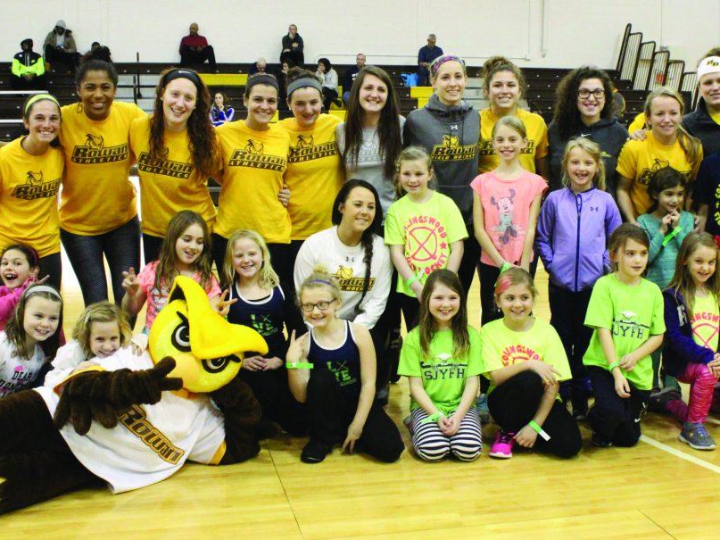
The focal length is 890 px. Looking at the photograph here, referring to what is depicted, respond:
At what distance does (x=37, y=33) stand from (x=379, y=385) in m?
13.0

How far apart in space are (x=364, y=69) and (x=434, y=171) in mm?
602

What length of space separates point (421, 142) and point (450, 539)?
2150mm

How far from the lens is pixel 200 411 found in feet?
11.9

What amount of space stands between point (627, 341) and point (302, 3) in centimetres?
1330

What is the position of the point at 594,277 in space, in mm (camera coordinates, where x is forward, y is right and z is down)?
(4073, 1092, 33)

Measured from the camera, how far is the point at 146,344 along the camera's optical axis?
12.1 ft

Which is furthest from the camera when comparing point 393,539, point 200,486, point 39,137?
point 39,137

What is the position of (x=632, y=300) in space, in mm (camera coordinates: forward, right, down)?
(3836, 1196, 133)

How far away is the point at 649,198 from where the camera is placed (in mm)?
4358

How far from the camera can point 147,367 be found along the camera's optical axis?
11.7ft

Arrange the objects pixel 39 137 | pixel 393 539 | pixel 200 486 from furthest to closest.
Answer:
pixel 39 137, pixel 200 486, pixel 393 539

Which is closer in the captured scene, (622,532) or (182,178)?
(622,532)

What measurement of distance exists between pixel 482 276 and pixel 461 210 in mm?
355

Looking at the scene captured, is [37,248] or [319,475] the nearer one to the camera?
[319,475]

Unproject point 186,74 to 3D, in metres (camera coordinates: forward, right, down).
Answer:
(4.13, -0.80, -0.90)

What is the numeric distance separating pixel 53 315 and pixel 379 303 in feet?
4.57

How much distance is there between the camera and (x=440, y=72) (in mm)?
4313

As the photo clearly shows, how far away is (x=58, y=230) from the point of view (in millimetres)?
4343

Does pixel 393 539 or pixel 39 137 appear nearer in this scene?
pixel 393 539

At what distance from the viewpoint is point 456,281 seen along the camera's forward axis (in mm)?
3723

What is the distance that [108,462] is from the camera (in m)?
3.36

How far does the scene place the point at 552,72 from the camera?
16508 mm
